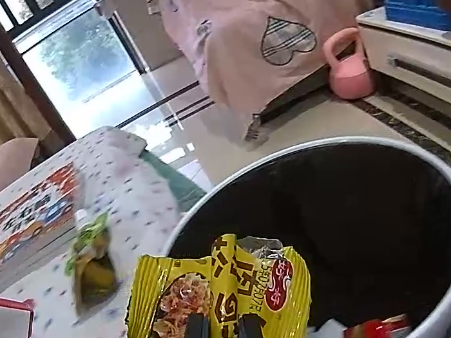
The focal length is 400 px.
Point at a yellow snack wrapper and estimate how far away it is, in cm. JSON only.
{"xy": [229, 284], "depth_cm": 12.1}
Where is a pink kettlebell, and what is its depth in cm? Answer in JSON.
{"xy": [350, 81], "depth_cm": 130.9}
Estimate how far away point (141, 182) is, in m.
0.47
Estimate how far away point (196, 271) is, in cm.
13.0
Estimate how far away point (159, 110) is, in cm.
236.9
